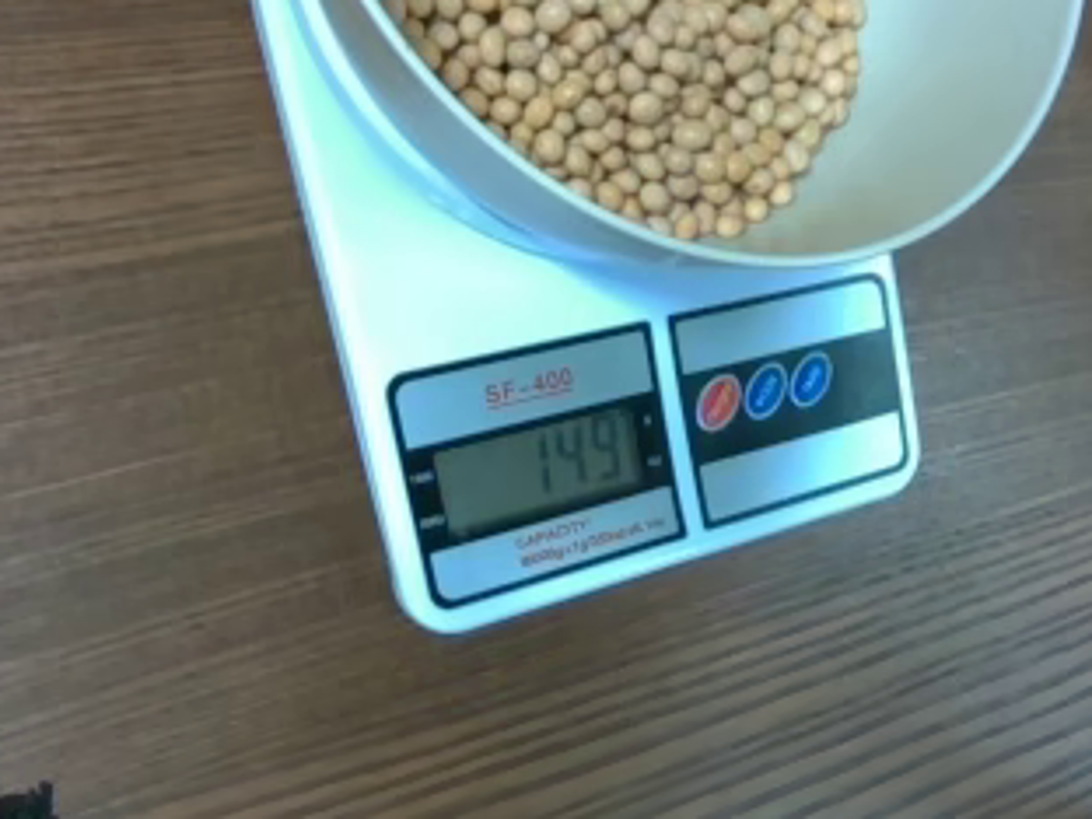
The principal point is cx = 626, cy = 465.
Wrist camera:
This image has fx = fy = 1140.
<question>From the gripper camera's point of view, where exactly is the display? Please answer with x, y, z in cm using the axes x right, y down, z forward.</question>
<answer>(-2.2, 0.2, 27.0)</answer>
